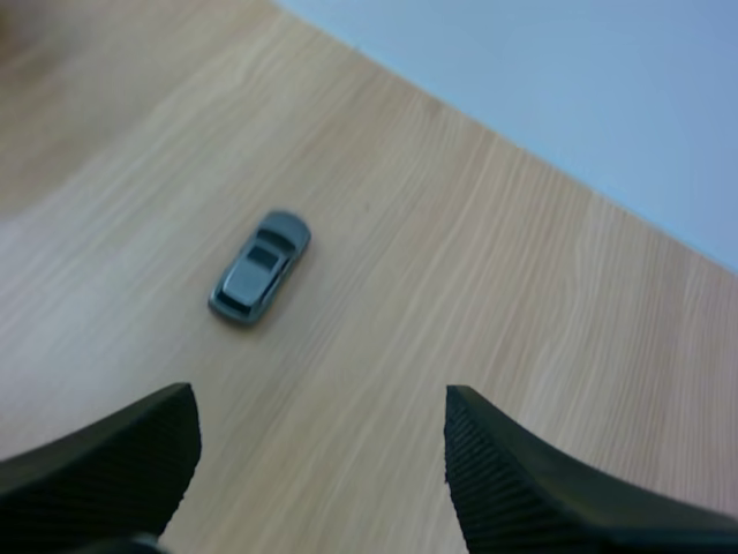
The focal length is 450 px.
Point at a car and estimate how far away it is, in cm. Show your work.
Pixel: (247, 287)
Opposite edges: (239, 253), (282, 281)
Apparent size = sqrt((282 - 239)**2 + (281 - 253)**2) = 51 px
Real size ~ 2.4 cm
Depth = focal length * real size / apparent size = 450 * 2.4 / 51 = 21.2 cm
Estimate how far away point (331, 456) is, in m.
0.205
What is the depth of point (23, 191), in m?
0.222
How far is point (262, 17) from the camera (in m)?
0.319
